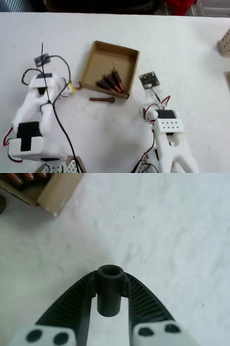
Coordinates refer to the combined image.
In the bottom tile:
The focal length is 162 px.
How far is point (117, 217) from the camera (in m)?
0.155
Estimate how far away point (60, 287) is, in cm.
14.7
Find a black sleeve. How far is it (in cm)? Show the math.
Location: (109, 292)
Opposite edges: (111, 265), (111, 316)
Apparent size = 316 - 265 = 51 px
True size ≈ 4.2 cm
Distance from the camera = focal length * true size / apparent size = 162 * 4.2 / 51 = 13.3 cm
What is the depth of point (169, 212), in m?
0.162
